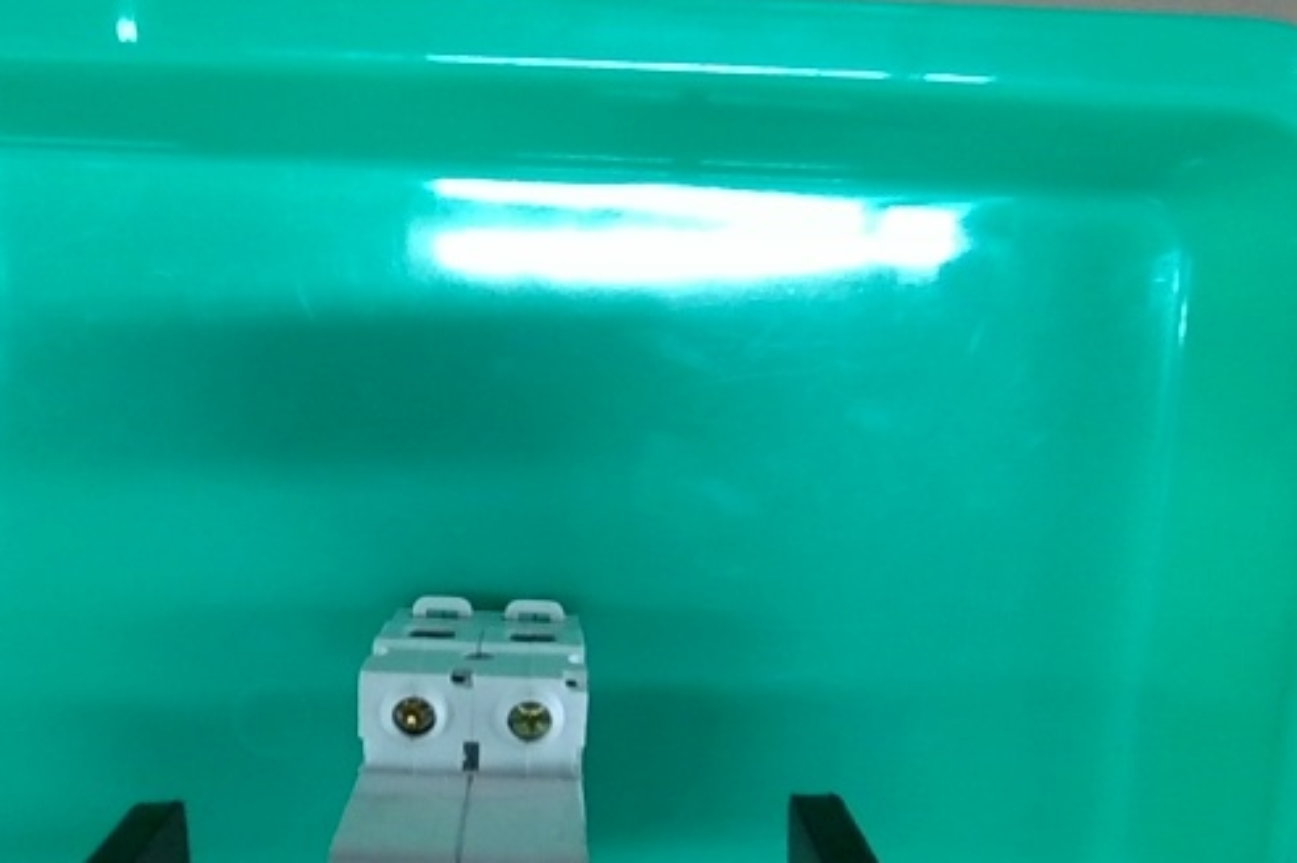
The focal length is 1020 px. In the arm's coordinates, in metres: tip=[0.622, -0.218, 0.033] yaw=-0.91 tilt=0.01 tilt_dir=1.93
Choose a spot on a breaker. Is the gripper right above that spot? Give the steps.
Breaker: pixel (469, 838)
Spot straight below the gripper: (489, 816)
Error right in the image ≈ -0.001 m
Error up in the image ≈ 0.006 m, after correcting for the viewing angle (in raw pixels, the point is below the landing spot)
Image right, in the arm's axes = (cos(yaw), sin(yaw)) = (cos(-0.91), sin(-0.91)) = (0.614, -0.790)
Image up, in the arm's axes = (-sin(yaw), cos(yaw)) = (0.790, 0.614)
Move = error right × image right + error up × image up = -0.001 × (0.614, -0.790) + 0.006 × (0.790, 0.614) = (0.004, 0.004) m
Target = tip + move = (0.622, -0.218) + (0.004, 0.004) = (0.626, -0.214) m
Length of the move = √(0.004² + 0.004²) = 0.006 m
Lined up (within 0.02 m)? 0.006 < 0.02, so yes
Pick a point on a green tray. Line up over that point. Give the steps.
Green tray: pixel (1182, 601)
Spot straight below the gripper: (489, 816)
Error right in the image ≈ 0.131 m
Error up in the image ≈ 0.025 m
Image right, in the arm's axes = (cos(yaw), sin(yaw)) = (cos(-0.91), sin(-0.91)) = (0.614, -0.790)
Image up, in the arm's axes = (-sin(yaw), cos(yaw)) = (0.790, 0.614)
Move = error right × image right + error up × image up = 0.131 × (0.614, -0.790) + 0.025 × (0.790, 0.614) = (0.100, -0.088) m
Target = tip + move = (0.622, -0.218) + (0.100, -0.088) = (0.722, -0.306) m
Length of the move = √(0.100² + (-0.088)²) = 0.133 m
Already lined up (within 0.02 m)? 0.133 ≥ 0.02, so no
